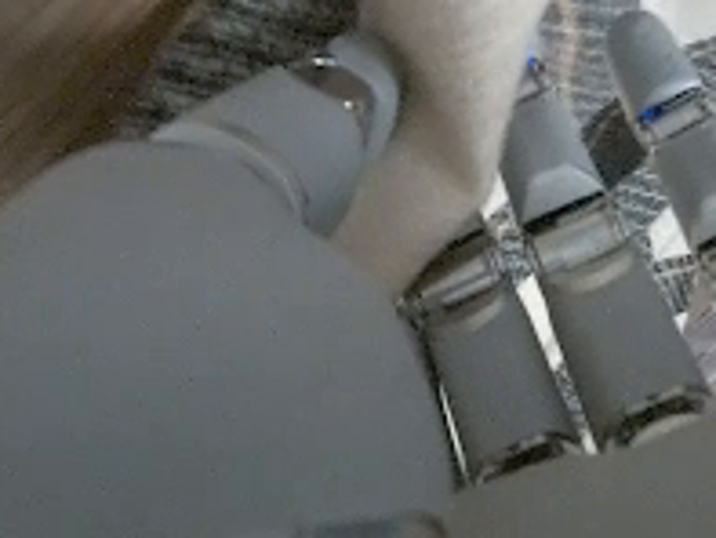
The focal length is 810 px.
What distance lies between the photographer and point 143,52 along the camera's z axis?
14.9 centimetres

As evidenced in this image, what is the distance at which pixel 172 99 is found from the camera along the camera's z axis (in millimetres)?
151

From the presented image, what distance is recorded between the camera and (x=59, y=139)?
0.152 metres

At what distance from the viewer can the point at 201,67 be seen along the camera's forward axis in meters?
0.147
